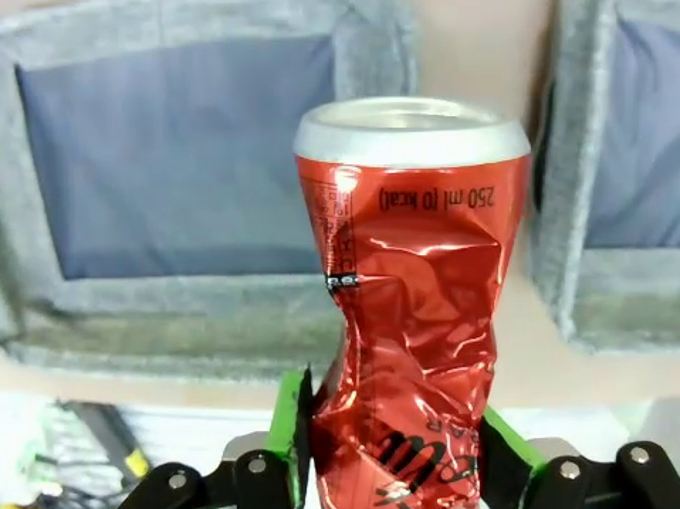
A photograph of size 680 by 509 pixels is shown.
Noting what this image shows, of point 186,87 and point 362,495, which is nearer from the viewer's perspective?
point 362,495

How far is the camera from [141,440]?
652mm

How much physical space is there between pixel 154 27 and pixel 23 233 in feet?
0.58

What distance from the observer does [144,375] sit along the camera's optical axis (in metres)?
0.31

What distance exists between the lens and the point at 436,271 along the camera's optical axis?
10.4 centimetres

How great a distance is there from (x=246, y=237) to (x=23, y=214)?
166 mm

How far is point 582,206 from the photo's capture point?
25.0cm

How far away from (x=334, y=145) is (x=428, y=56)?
0.22 m

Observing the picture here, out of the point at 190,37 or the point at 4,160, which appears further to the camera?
the point at 4,160

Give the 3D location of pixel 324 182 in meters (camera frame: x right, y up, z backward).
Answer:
(-0.003, 0.014, -0.102)

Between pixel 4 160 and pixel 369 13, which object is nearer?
pixel 369 13

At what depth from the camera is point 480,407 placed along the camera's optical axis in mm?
116

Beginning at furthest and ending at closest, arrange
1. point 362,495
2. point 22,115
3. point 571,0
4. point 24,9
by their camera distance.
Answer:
point 22,115
point 24,9
point 571,0
point 362,495

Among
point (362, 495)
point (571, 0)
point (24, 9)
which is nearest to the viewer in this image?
point (362, 495)

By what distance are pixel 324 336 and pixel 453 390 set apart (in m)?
0.23

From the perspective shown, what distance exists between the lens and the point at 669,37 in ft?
0.87

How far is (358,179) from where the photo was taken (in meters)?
0.10

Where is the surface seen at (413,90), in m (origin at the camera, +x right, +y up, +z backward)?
(0.033, 0.074, -0.227)

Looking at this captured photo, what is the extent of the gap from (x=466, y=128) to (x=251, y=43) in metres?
0.22

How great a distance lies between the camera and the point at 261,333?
1.155 feet

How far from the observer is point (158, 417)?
627 mm

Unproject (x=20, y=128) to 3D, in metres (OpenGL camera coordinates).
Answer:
(-0.214, 0.086, -0.299)

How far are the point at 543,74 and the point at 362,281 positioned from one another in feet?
0.81
